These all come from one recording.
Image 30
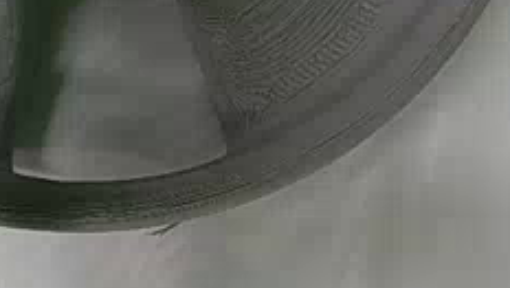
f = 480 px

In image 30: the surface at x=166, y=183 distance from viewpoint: 15 cm.
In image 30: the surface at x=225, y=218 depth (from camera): 19 cm.
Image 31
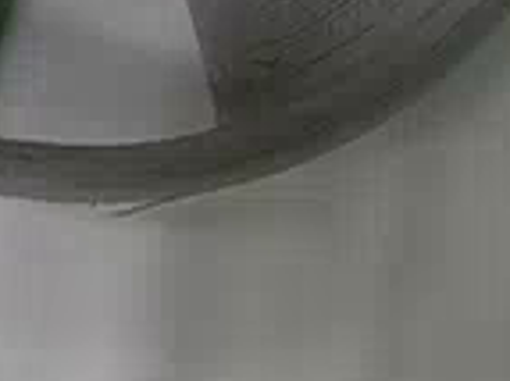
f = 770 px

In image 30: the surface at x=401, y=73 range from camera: 14 cm.
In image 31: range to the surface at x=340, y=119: 21 cm.
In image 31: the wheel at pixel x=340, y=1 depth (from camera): 23 cm.
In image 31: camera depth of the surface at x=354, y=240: 25 cm.
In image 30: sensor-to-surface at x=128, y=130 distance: 18 cm.
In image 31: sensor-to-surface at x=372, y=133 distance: 25 cm.
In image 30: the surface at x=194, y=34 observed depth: 18 cm.
